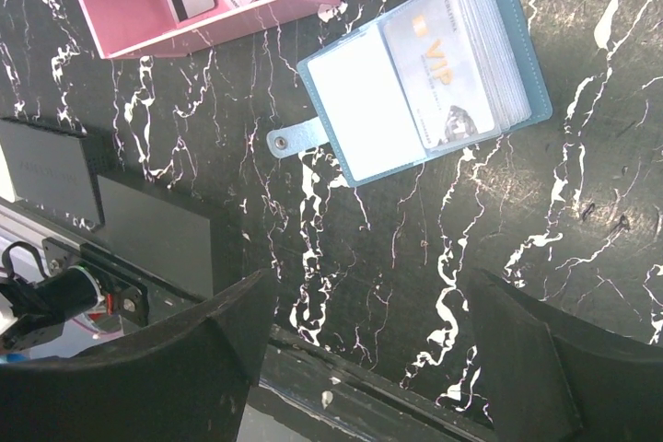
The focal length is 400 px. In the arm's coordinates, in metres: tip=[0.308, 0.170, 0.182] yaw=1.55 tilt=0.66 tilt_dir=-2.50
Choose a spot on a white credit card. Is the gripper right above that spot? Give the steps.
White credit card: at (425, 32)
Going straight down, the gripper lands at: (468, 175)
Offset right in the image ≈ -0.029 m
Offset up in the image ≈ 0.093 m
Image right, in the arm's axes = (cos(yaw), sin(yaw)) = (cos(1.55), sin(1.55)) = (0.021, 1.000)
Image up, in the arm's axes = (-sin(yaw), cos(yaw)) = (-1.000, 0.021)
Move = offset right * image right + offset up * image up = -0.029 * (0.021, 1.000) + 0.093 * (-1.000, 0.021) = (-0.094, -0.027) m
Target = tip + move = (0.308, 0.170) + (-0.094, -0.027) = (0.214, 0.143) m
Distance to move = sqrt((-0.094)^2 + (-0.027)^2) = 0.098 m
Lined up (within 0.02 m)? 0.098 >= 0.02, so no
